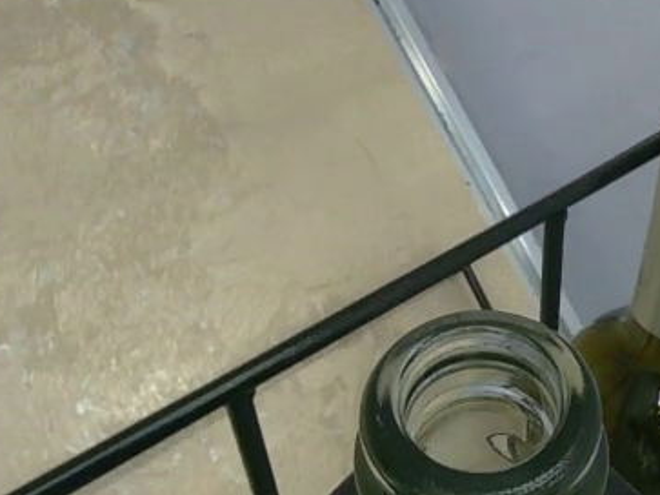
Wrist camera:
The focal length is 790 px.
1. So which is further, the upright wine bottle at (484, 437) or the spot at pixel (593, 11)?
the spot at pixel (593, 11)
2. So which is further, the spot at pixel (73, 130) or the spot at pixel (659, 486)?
the spot at pixel (73, 130)
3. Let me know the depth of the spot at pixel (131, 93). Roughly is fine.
roughly 0.38 m
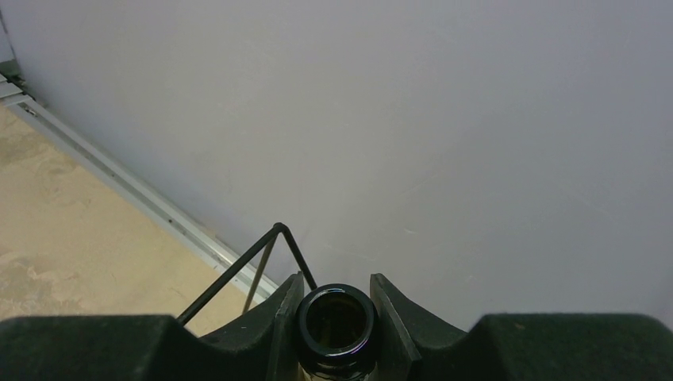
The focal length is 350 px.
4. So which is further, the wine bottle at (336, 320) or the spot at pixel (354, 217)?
the spot at pixel (354, 217)
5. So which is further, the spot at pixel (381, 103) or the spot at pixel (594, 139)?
the spot at pixel (381, 103)
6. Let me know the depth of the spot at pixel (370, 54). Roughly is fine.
roughly 0.23 m
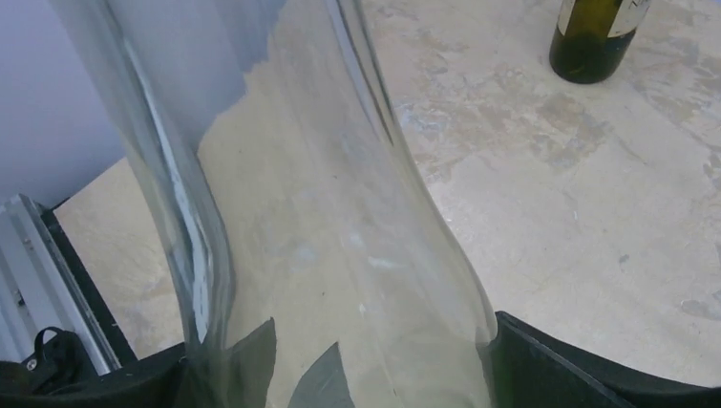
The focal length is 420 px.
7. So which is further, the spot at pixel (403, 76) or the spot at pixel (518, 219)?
the spot at pixel (403, 76)
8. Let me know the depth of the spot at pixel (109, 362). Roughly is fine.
roughly 0.39 m
